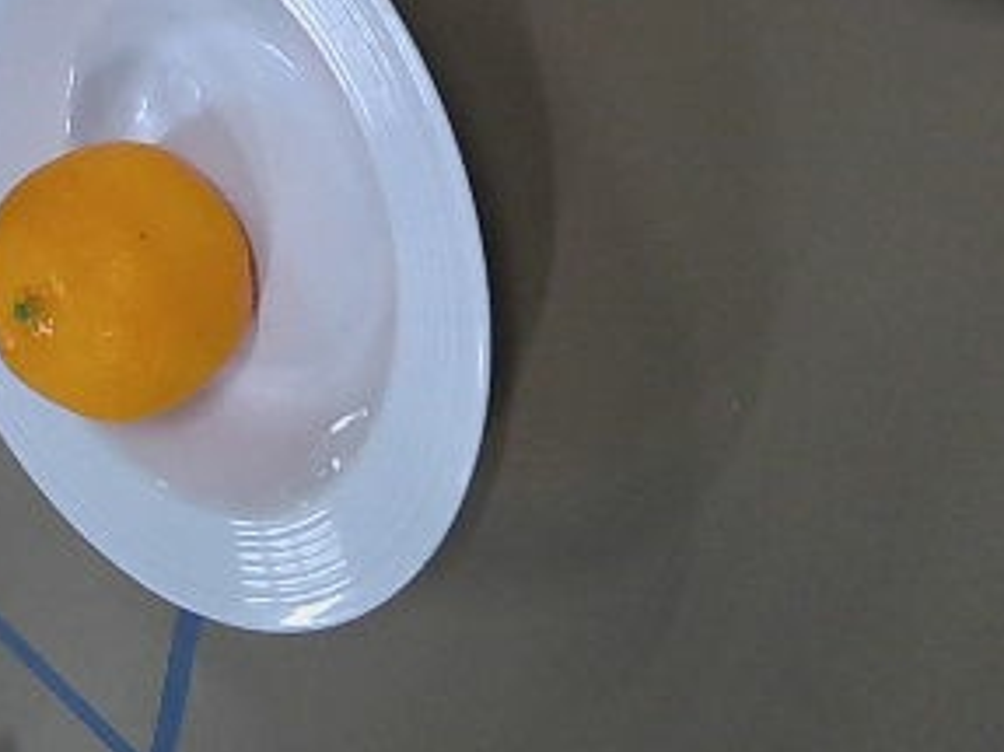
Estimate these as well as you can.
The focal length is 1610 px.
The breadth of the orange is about 71 millimeters.
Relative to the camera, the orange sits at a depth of 404 millimeters.
